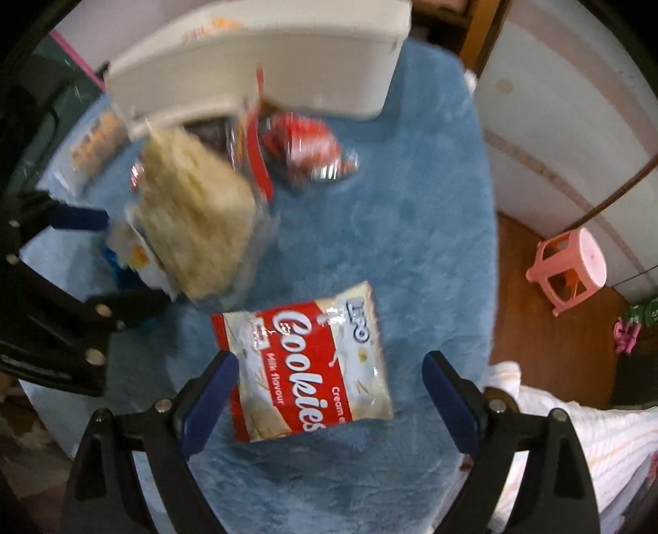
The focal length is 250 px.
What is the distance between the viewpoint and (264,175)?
0.098 meters

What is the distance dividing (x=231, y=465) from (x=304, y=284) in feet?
0.368

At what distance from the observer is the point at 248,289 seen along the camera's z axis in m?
0.133

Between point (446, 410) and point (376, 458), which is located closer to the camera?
point (446, 410)

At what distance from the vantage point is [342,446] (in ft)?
0.362

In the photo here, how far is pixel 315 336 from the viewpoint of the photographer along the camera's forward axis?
4.38 inches

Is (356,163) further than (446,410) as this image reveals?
Yes

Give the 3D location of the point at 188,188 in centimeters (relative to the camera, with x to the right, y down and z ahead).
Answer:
(-5.9, -3.9, 8.7)

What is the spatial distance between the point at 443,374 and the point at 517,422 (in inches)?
1.43

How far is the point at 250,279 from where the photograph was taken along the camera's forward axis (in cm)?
13.4

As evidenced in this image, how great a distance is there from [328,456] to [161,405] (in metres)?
0.087

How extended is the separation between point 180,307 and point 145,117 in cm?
23.5

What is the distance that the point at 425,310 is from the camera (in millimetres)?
130

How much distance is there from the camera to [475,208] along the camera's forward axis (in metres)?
0.150

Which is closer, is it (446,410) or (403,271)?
(446,410)

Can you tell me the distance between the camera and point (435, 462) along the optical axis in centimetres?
10.6

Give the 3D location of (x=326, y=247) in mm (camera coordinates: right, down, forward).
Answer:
(-1, -19, 139)

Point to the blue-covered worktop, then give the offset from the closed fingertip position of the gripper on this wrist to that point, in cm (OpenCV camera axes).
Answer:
(411, 230), offset (4.8, -6.7, 1.4)
